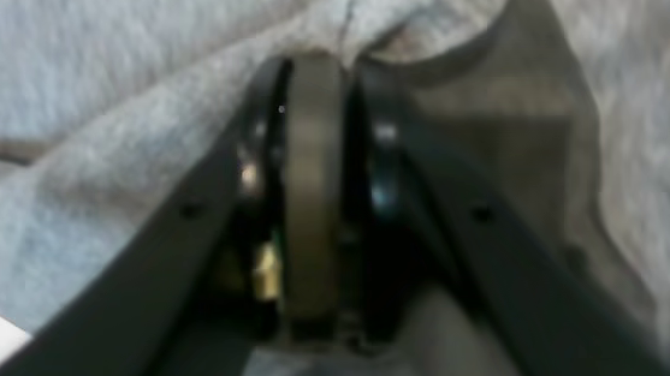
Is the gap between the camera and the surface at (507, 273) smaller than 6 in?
Yes.
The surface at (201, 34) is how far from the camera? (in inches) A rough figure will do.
Estimated at 8 in.
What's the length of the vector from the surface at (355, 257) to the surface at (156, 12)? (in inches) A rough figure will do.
They're about 5 in apart.
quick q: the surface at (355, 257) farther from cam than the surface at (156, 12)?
No.
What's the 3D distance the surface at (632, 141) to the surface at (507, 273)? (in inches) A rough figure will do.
Approximately 5 in.
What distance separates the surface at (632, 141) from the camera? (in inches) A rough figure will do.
The surface at (632, 141) sits about 7 in away.
